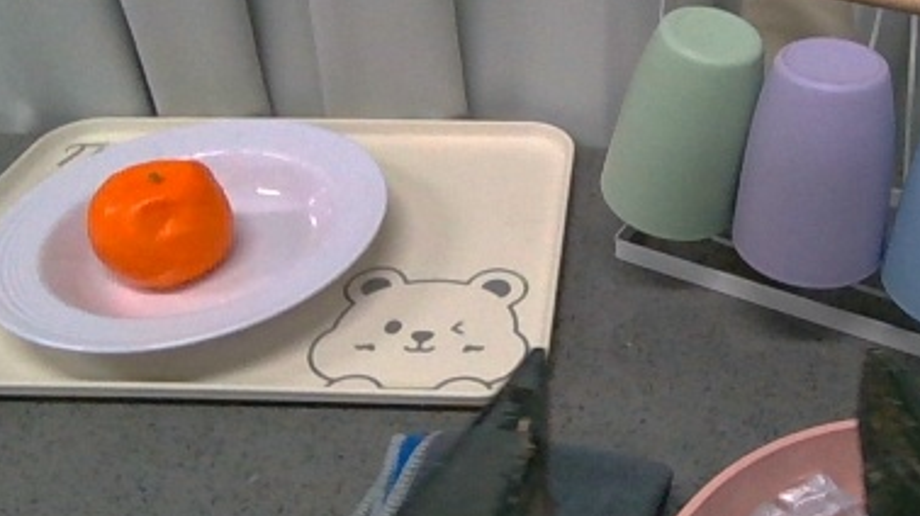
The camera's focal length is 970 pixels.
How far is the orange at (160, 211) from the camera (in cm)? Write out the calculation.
Physical size ~ 7.4 cm
Opposite edges: (160, 159), (160, 288)
Apparent size = 288 - 159 = 129 px
Depth = focal length * physical size / apparent size = 970 * 7.4 / 129 = 55.6 cm
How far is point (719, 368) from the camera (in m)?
0.509
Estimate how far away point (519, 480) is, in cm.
8.0
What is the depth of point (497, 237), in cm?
60.3
